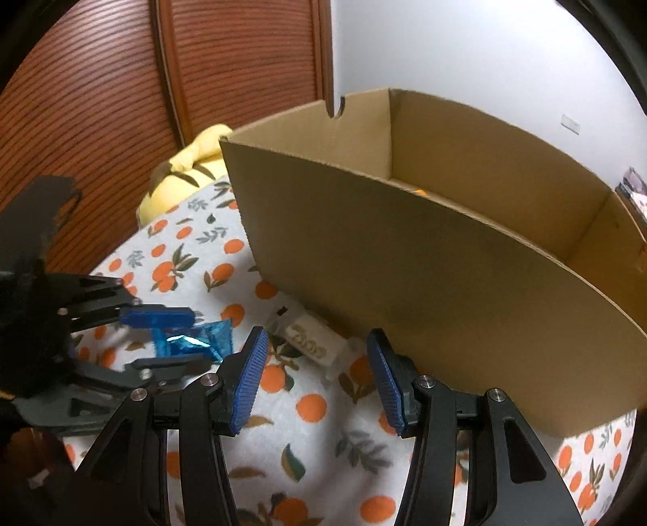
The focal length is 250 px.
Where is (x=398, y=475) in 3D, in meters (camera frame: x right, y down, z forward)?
(0.048, 0.122, 0.103)

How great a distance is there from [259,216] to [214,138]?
0.510 metres

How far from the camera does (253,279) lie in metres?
0.206

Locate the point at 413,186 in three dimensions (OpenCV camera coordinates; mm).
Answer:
(124, -105, 294)

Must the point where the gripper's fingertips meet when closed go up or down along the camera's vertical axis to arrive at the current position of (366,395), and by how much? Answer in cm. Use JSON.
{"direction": "down", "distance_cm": 4.4}

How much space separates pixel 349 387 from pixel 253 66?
0.950 m

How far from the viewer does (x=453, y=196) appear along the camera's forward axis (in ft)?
0.880

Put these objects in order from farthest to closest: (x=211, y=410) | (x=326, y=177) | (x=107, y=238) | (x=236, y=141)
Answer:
(x=107, y=238)
(x=236, y=141)
(x=326, y=177)
(x=211, y=410)

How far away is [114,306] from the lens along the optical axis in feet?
0.435

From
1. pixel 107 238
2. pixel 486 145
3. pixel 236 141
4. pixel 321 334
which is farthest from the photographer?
pixel 107 238

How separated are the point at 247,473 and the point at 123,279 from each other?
0.227m

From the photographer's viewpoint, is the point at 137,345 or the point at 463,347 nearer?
the point at 463,347

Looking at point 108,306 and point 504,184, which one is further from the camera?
point 504,184

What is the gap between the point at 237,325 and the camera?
17.7 cm

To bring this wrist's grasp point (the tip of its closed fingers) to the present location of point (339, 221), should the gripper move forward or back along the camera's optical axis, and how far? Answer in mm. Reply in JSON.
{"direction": "back", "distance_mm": 32}

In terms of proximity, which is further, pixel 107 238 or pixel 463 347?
pixel 107 238

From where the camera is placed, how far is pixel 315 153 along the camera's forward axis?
0.580 feet

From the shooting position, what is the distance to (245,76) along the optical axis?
0.638m

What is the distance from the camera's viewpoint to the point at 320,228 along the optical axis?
108mm

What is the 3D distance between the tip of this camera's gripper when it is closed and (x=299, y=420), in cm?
5.8

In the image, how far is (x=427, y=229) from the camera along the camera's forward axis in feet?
0.237

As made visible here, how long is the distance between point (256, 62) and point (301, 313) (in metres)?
0.905

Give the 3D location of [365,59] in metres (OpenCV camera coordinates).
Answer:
(0.383, -1.645, 1.433)

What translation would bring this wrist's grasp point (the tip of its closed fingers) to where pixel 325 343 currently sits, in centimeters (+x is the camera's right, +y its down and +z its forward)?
(0.4, 1.1, 2.2)

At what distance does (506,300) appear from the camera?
0.221ft

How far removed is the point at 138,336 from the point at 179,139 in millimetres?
698

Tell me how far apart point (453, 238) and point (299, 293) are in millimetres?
126
